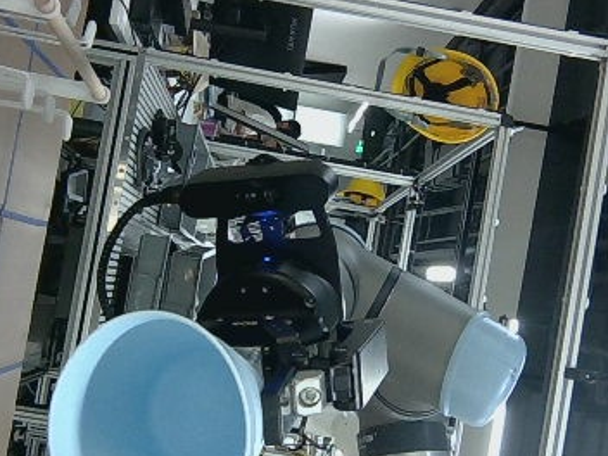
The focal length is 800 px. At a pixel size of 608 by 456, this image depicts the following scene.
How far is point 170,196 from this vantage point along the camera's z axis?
455 mm

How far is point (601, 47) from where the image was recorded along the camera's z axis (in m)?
1.313

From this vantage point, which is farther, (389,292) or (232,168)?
(389,292)

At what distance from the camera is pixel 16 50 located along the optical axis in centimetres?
104.1

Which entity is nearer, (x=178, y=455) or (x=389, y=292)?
(x=178, y=455)

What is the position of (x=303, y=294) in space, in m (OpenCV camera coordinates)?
(0.000, 0.032, 0.385)

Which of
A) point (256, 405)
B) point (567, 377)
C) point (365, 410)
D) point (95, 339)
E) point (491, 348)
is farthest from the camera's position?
point (567, 377)

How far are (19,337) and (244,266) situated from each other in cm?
95.0

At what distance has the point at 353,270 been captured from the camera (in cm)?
50.4

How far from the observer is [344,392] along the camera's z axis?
1.053 feet

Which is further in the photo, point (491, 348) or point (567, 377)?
point (567, 377)

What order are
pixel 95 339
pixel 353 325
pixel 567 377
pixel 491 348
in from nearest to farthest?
pixel 95 339 < pixel 353 325 < pixel 491 348 < pixel 567 377

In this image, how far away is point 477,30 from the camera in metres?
1.339

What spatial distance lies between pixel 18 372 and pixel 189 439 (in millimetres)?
1069

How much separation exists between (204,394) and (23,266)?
3.330 feet

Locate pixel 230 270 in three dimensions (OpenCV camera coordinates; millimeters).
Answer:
(-40, 23, 429)

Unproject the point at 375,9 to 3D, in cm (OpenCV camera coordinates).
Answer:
(12.0, -36.7, 137.0)

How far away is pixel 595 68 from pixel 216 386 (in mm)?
1232

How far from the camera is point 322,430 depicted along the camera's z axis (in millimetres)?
329

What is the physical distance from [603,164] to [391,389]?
1009 millimetres

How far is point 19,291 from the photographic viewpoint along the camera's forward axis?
1.230 meters

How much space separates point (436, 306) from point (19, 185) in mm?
821

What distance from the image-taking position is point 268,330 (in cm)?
36.8
